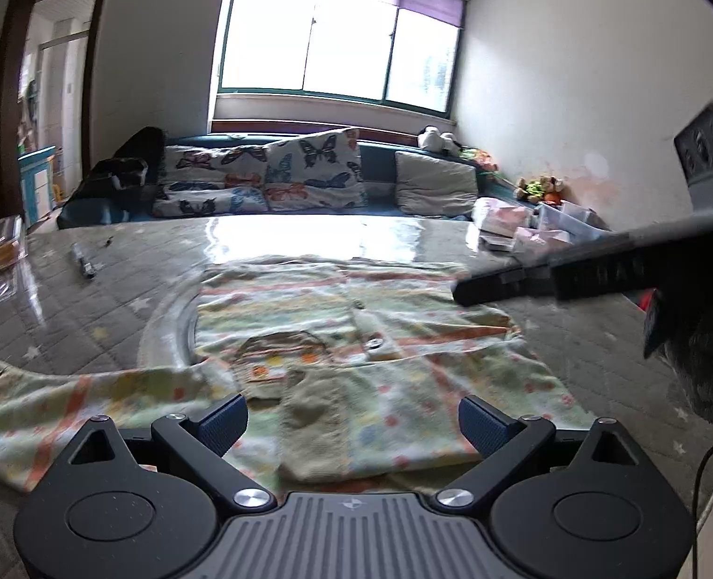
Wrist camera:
1. What's the distance to the point at (466,192) from the camera position? No need to be exact.
2.2 m.
2. How far is the point at (464,176) from where the picture was taken? No need to be exact.
2.2 m.
3. What depth would a depth sensor at the camera report for the point at (454,177)? No need to be exact.
2.2 m.
4. Please report the distance between the lens and the point at (468,447). No need to be exact.
0.2 m.
5. I'd like the distance from the camera to the point at (134,243). No need to be exact.
0.4 m.
